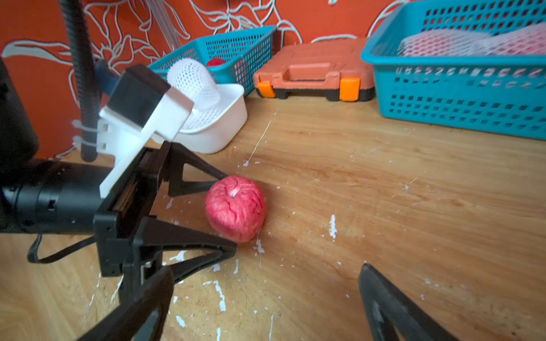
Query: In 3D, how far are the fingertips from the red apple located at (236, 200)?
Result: 12.3 cm
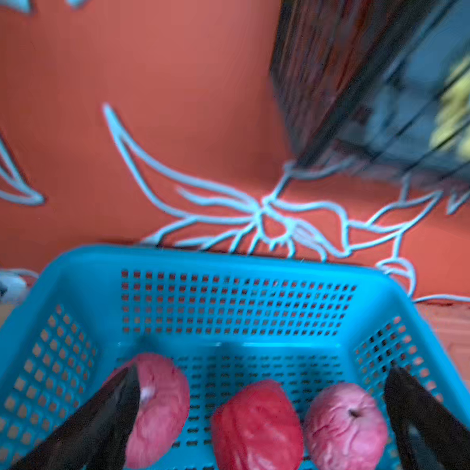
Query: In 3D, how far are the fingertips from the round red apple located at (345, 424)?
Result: 18.2 cm
